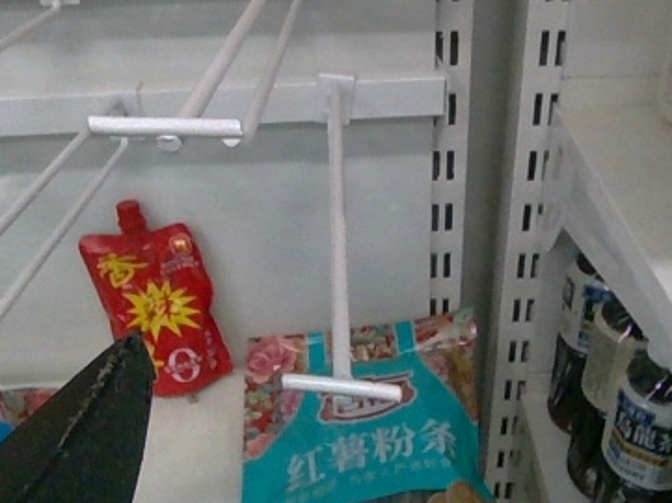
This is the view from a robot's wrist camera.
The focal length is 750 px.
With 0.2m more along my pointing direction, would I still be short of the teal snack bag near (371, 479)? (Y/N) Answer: Y.
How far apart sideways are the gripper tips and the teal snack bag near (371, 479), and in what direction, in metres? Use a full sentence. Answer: Measured sideways from the fingers, the position of the teal snack bag near (371, 479) is 0.02m to the left.
